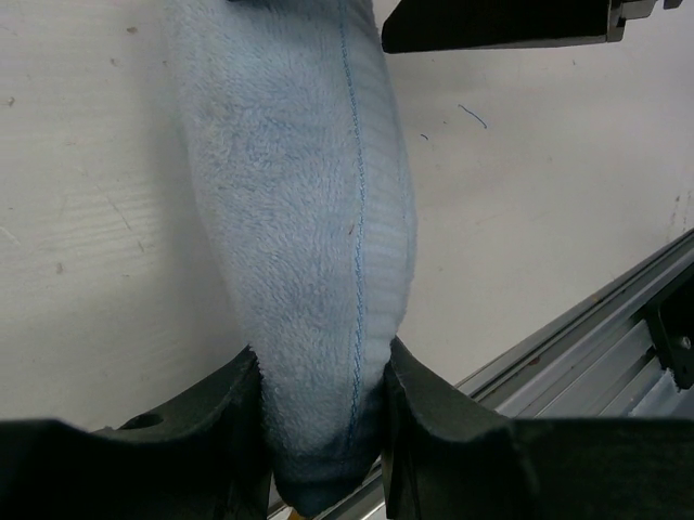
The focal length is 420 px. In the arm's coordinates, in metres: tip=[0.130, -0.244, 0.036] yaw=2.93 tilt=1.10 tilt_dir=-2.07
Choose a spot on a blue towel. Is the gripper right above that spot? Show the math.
Blue towel: pixel (297, 154)
Spot straight below the gripper: (297, 334)
Offset right in the picture ~ -0.032 m
Offset up in the picture ~ 0.041 m
Picture right, in the arm's axes = (cos(yaw), sin(yaw)) = (cos(2.93), sin(2.93)) = (-0.978, 0.210)
Picture up, in the arm's axes = (-sin(yaw), cos(yaw)) = (-0.210, -0.978)
Move = offset right * picture right + offset up * picture up = -0.032 * (-0.978, 0.210) + 0.041 * (-0.210, -0.978) = (0.023, -0.047) m
Goal = tip + move = (0.130, -0.244) + (0.023, -0.047) = (0.153, -0.291) m
Distance to move = sqrt(0.023**2 + (-0.047)**2) = 0.052 m
Lined up (within 0.02 m)? 0.052 >= 0.02, so no
